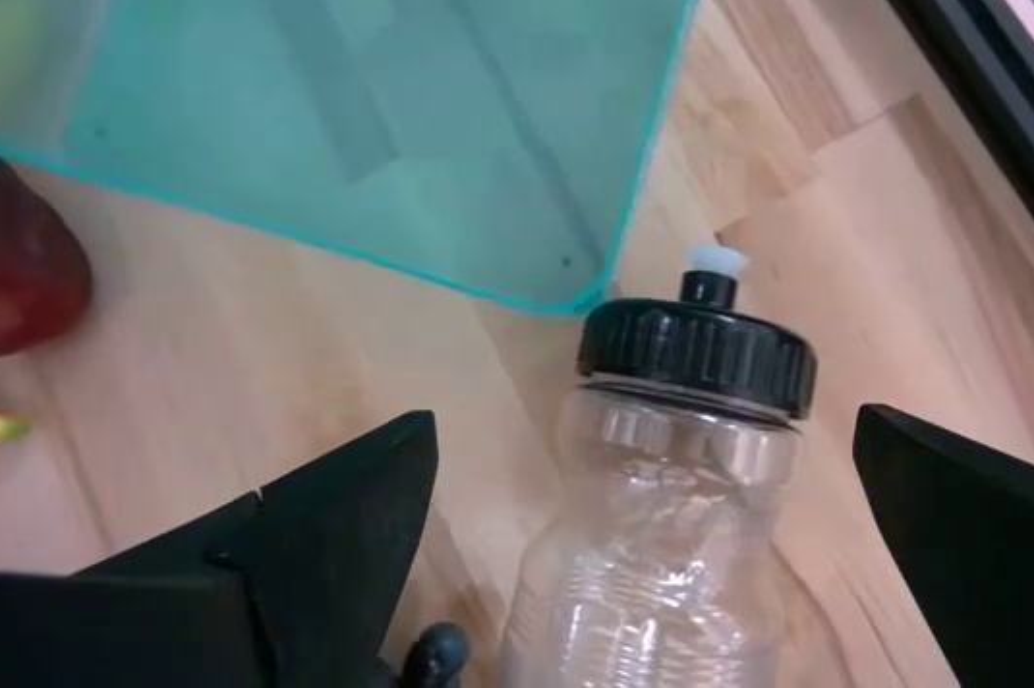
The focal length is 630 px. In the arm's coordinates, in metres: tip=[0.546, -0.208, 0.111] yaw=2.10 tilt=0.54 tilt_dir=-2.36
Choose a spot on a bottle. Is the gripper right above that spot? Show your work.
Bottle: at (646, 609)
Spot straight below the gripper: (675, 442)
Offset right in the picture ≈ -0.008 m
Offset up in the picture ≈ -0.041 m
Picture right, in the arm's axes = (cos(yaw), sin(yaw)) = (cos(2.10), sin(2.10)) = (-0.505, 0.863)
Picture up, in the arm's axes = (-sin(yaw), cos(yaw)) = (-0.863, -0.505)
Move = offset right * picture right + offset up * picture up = -0.008 * (-0.505, 0.863) + (-0.041) * (-0.863, -0.505) = (0.039, 0.014) m
New position = tip + move = (0.546, -0.208) + (0.039, 0.014) = (0.585, -0.194) m
Distance to move = sqrt(0.039^2 + 0.014^2) = 0.041 m
Lined up (within 0.02 m)? 0.041 >= 0.02, so no
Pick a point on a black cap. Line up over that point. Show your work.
Black cap: at (679, 343)
Spot straight below the gripper: (675, 442)
Offset right in the picture ≈ 0.001 m
Offset up in the picture ≈ 0.024 m
Picture right, in the arm's axes = (cos(yaw), sin(yaw)) = (cos(2.10), sin(2.10)) = (-0.505, 0.863)
Picture up, in the arm's axes = (-sin(yaw), cos(yaw)) = (-0.863, -0.505)
Move = offset right * picture right + offset up * picture up = 0.001 * (-0.505, 0.863) + 0.024 * (-0.863, -0.505) = (-0.021, -0.011) m
New position = tip + move = (0.546, -0.208) + (-0.021, -0.011) = (0.525, -0.219) m
Distance to move = sqrt((-0.021)^2 + (-0.011)^2) = 0.024 m
Already lined up (within 0.02 m)? 0.024 >= 0.02, so no
